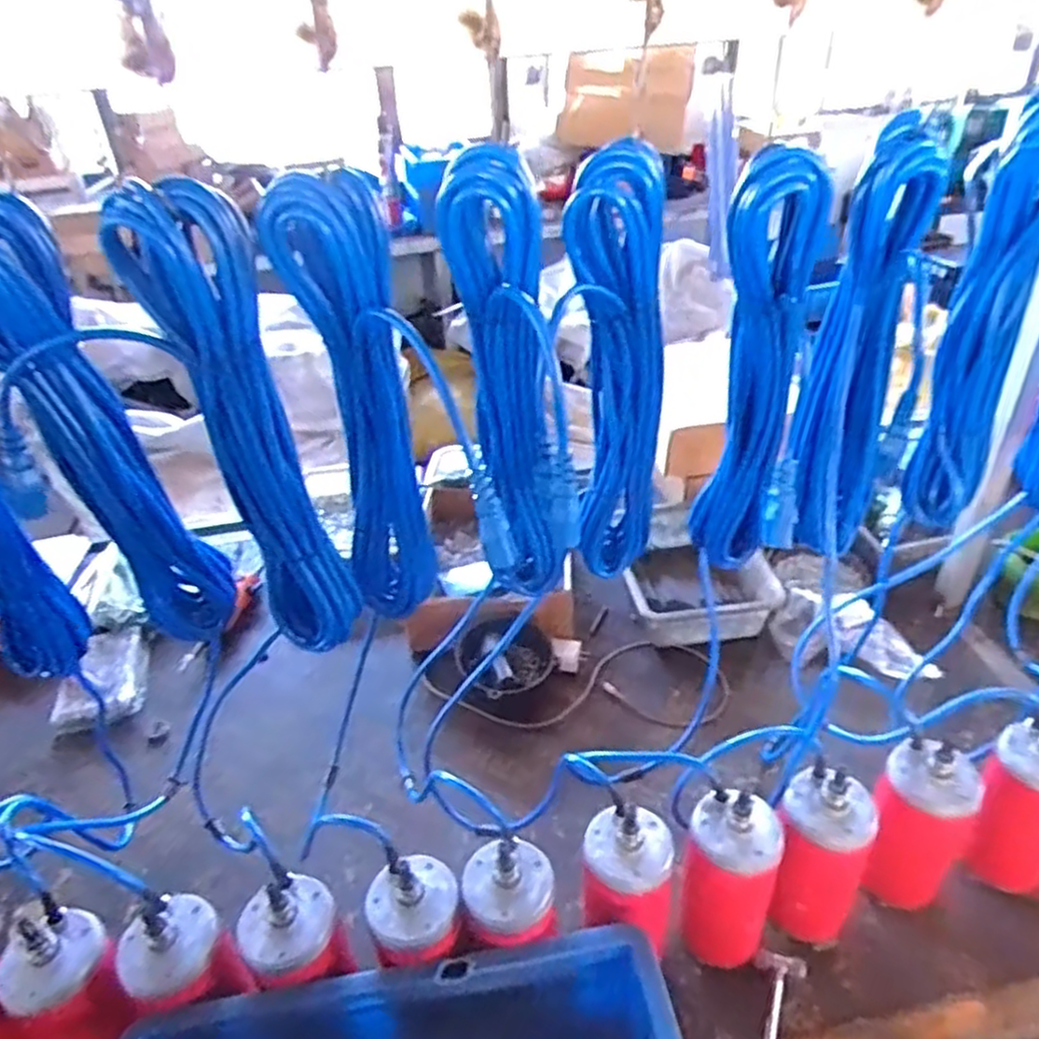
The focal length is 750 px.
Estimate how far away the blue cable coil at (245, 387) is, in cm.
52.5
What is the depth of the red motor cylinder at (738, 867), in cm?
67.8
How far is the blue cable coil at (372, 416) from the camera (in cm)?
54.8
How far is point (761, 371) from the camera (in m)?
0.552
